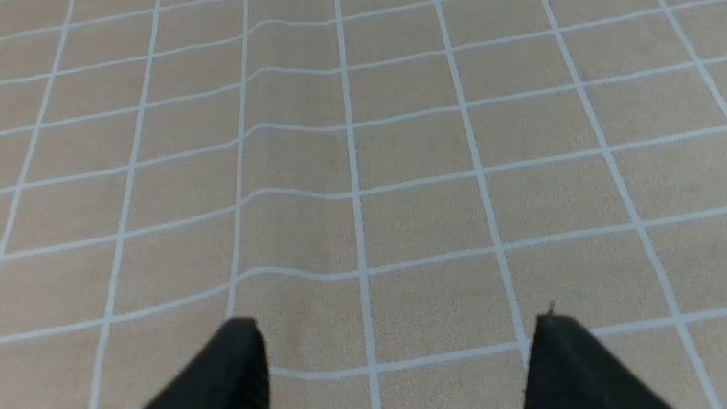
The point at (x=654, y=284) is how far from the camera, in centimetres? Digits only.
28
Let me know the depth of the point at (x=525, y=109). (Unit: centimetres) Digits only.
35
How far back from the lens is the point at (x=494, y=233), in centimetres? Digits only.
30
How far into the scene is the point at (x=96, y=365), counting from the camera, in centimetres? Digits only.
29
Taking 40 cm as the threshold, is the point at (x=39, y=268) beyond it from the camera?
No
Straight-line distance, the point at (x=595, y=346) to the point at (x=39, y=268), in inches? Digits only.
10
